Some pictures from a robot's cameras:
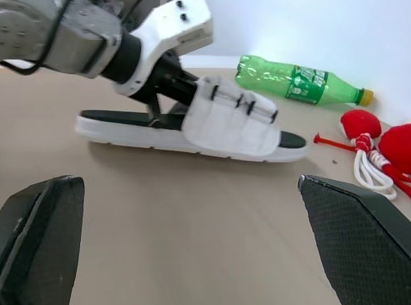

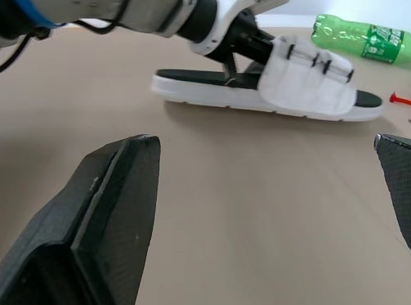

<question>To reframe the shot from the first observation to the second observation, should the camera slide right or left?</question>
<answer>left</answer>
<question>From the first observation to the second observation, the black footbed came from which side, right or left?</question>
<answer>left</answer>
